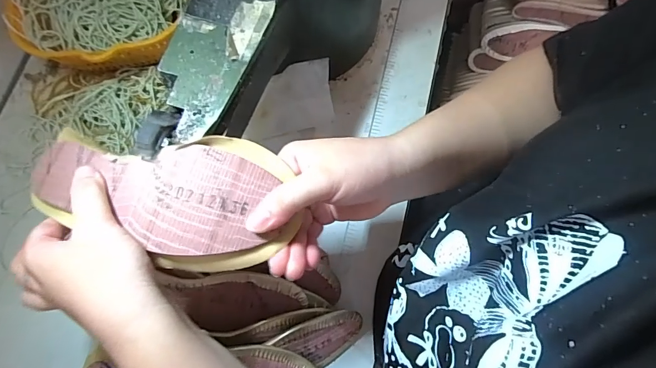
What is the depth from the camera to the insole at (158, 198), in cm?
28.6
